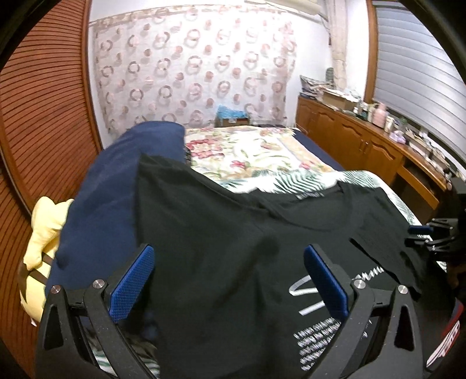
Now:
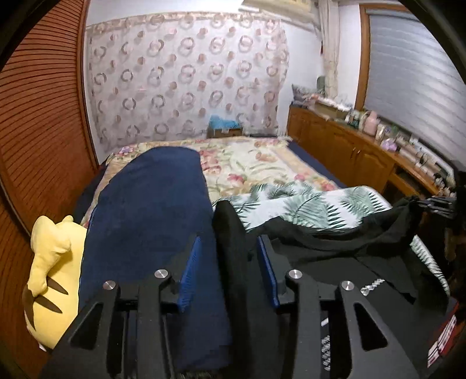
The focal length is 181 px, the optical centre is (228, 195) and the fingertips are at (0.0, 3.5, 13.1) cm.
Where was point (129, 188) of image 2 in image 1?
[110, 159]
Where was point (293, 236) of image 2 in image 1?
[275, 209]
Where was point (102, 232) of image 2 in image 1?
[82, 202]
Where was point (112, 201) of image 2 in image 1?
[95, 172]
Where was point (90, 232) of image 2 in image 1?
[72, 204]
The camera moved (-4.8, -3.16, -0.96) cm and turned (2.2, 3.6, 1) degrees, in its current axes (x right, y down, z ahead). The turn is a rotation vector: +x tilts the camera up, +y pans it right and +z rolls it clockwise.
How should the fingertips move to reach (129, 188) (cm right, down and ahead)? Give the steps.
In image 1: (110, 159)
Lens distortion: too large to triangulate
Depth by eye ~ 21.3 cm
Right of the camera ~ -13.1 cm
Down from the camera ~ -1.0 cm
From the fingertips = (right, down, depth) - fingertips = (-13.1, -1.0, 21.3) - (0.0, 3.5, 13.1) = (-13.1, -4.5, 8.2) cm
Between the fingers? no
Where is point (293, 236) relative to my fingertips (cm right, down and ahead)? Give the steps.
In image 1: (275, 209)
Lens distortion: too large to triangulate
Depth by eye ~ 25.5 cm
Right of the camera ~ 9.8 cm
Down from the camera ~ 6.1 cm
From the fingertips = (right, down, depth) - fingertips = (9.8, 6.1, 25.5) - (0.0, 3.5, 13.1) = (9.8, 2.6, 12.4) cm
Between the fingers? no
